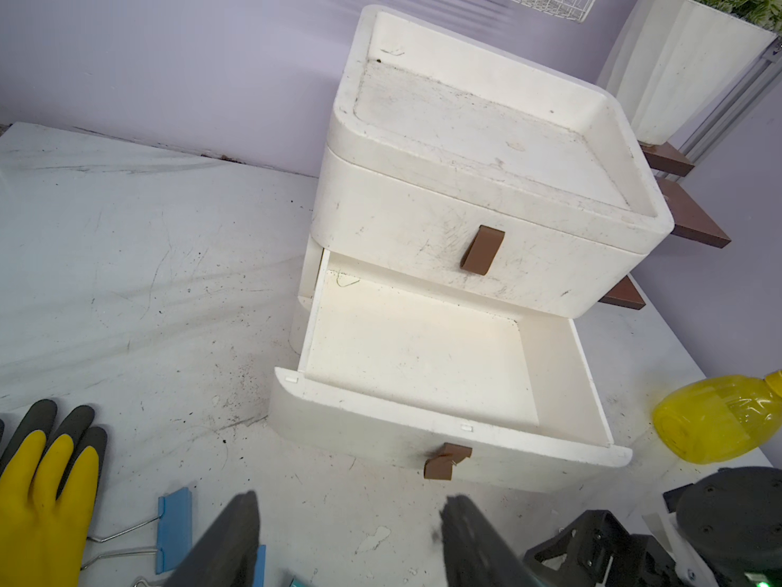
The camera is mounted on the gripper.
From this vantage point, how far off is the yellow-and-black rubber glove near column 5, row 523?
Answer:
~24.7 centimetres.
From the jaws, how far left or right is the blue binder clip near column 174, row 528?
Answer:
14.4 centimetres left.
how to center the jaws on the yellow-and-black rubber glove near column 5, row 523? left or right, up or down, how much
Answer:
24.5 centimetres left, 14.6 centimetres down.
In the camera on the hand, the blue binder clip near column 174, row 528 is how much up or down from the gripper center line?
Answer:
18.2 centimetres down.
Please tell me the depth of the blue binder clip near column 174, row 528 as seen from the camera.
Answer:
~28.2 centimetres.
